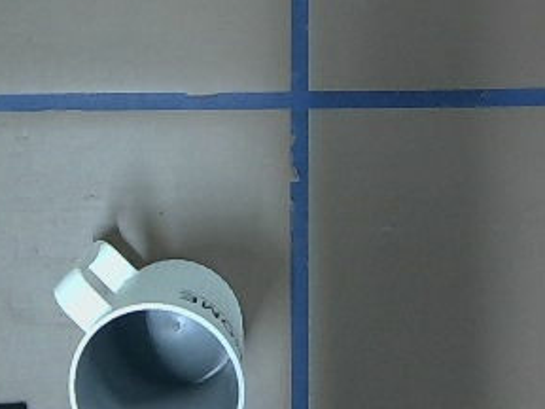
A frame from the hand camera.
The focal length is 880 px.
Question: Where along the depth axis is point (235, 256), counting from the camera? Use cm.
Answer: approximately 50.8 cm

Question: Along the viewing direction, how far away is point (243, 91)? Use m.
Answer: approximately 0.489 m

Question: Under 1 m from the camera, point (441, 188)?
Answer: yes

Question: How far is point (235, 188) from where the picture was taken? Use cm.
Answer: approximately 50.0 cm

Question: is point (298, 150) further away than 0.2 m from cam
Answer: yes

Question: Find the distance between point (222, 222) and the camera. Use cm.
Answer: approximately 50.4 cm

